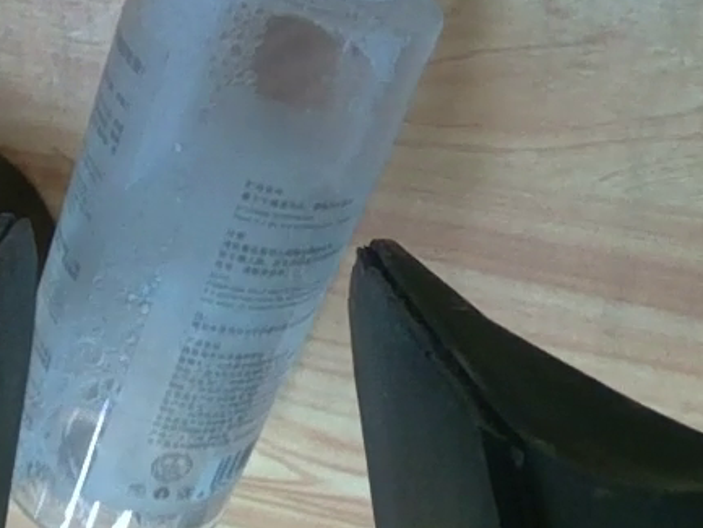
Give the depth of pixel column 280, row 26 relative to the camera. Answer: 0.120 metres.
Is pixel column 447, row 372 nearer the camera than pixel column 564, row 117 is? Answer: Yes.
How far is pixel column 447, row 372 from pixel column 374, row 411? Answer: 0.030 metres.
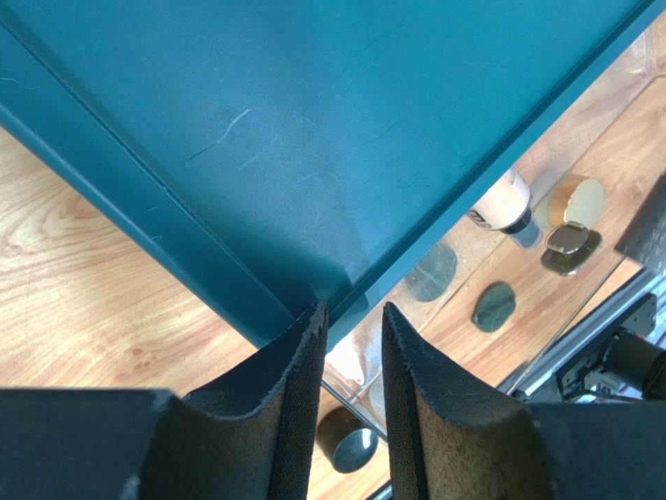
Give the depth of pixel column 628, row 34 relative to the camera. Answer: 0.179 metres.
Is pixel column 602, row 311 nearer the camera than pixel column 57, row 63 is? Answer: No.
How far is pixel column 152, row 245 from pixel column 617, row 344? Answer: 0.626 metres.
